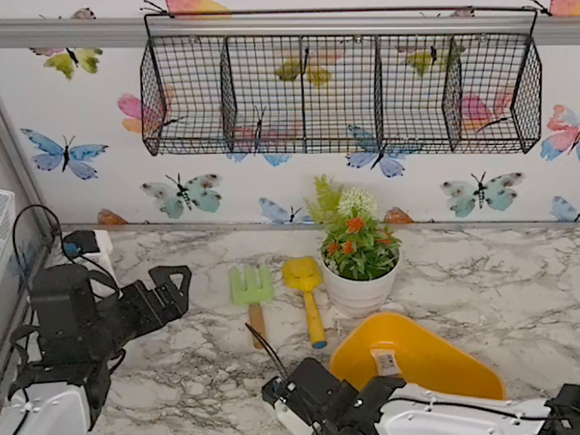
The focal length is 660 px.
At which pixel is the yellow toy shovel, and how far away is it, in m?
(304, 273), 1.136 m
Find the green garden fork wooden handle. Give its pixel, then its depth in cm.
(248, 290), 113.7 cm
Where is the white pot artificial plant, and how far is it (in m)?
(359, 254), 0.986 m
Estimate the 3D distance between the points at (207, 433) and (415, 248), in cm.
50.6
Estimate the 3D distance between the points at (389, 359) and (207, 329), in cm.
30.4
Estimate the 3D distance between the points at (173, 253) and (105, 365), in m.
0.53
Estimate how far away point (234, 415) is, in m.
0.99
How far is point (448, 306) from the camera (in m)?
1.12
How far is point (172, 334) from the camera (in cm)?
108.6
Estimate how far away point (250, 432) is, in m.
0.97
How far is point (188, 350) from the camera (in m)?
1.06
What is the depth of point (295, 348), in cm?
106.3
